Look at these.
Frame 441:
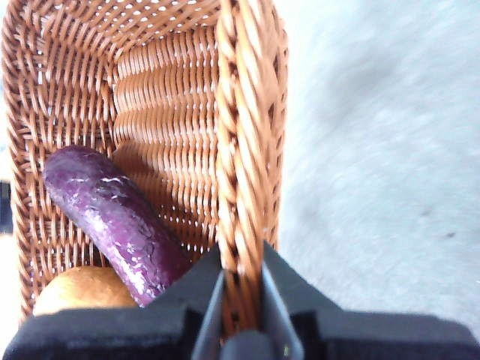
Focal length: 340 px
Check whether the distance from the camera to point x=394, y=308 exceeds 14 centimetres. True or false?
true

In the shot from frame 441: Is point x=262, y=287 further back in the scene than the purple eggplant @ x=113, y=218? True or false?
false

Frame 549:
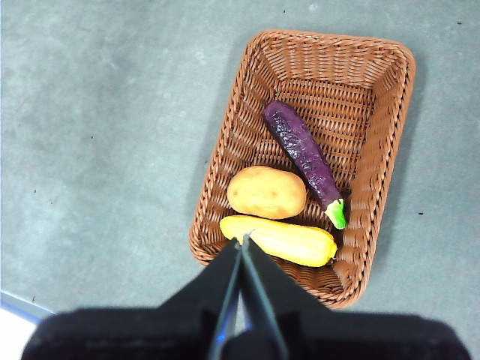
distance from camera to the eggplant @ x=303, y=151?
~38.7 centimetres

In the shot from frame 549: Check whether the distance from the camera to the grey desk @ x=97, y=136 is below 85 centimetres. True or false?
true

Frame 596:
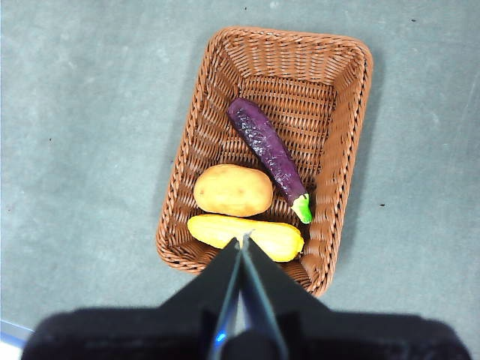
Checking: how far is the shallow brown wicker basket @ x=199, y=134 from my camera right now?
~40.4 centimetres

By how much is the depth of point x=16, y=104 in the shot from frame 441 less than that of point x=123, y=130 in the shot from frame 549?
30.1 centimetres

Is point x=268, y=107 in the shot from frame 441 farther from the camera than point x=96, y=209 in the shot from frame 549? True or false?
false

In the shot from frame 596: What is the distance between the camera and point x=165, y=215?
~37.9 centimetres

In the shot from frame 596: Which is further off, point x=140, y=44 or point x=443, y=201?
point x=140, y=44

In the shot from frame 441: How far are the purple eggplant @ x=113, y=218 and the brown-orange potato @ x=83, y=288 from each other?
~5.2 centimetres

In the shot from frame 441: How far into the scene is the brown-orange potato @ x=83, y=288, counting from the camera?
~19.4 centimetres

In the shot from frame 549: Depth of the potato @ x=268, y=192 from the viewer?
~36.4 centimetres

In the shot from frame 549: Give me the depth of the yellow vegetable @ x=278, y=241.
~36.9 centimetres

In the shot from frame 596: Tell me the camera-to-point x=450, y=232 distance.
~38.5 centimetres

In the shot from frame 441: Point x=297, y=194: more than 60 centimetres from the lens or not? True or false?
false

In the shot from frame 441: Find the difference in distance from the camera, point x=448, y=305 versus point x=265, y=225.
~14.7 centimetres

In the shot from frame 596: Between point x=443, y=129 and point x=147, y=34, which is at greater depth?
point x=147, y=34

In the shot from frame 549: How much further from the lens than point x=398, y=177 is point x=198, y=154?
~7.0 centimetres

